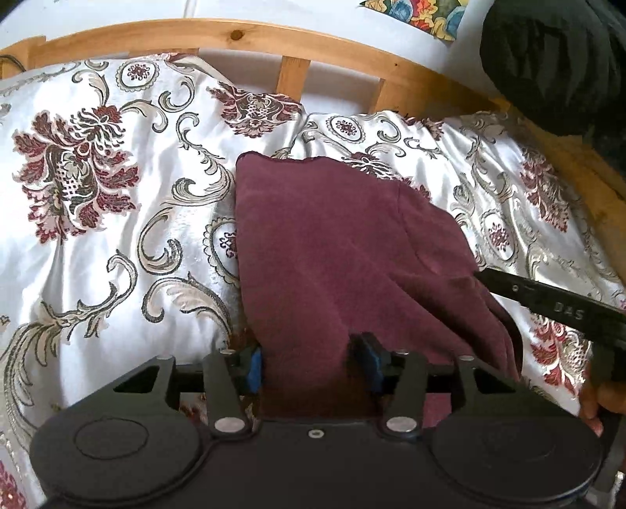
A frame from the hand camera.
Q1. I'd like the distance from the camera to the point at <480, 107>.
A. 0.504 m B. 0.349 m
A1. A

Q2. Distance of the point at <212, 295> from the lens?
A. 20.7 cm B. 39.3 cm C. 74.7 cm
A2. A

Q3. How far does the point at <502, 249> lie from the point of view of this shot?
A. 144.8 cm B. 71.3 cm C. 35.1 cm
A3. C

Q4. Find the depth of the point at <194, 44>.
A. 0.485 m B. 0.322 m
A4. B

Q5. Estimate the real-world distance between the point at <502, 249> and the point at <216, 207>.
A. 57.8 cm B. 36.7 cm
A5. B

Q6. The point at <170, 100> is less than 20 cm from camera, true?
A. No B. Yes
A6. A

